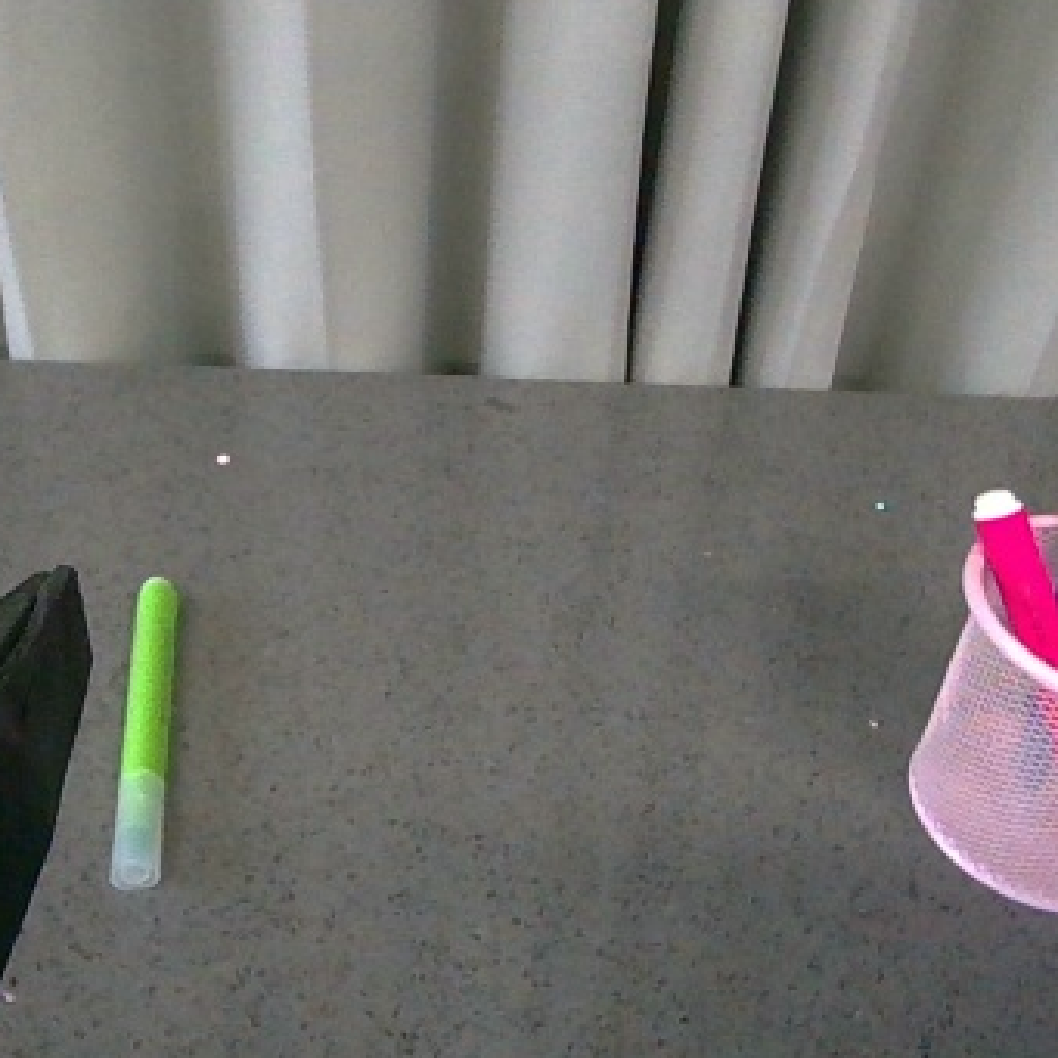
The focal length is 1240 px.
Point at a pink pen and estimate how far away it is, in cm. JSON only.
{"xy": [1003, 529], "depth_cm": 36.8}
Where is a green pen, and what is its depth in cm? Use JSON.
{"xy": [147, 699], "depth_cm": 44.3}
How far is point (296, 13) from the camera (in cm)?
55.2
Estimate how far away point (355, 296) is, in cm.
64.4
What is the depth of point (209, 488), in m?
0.569
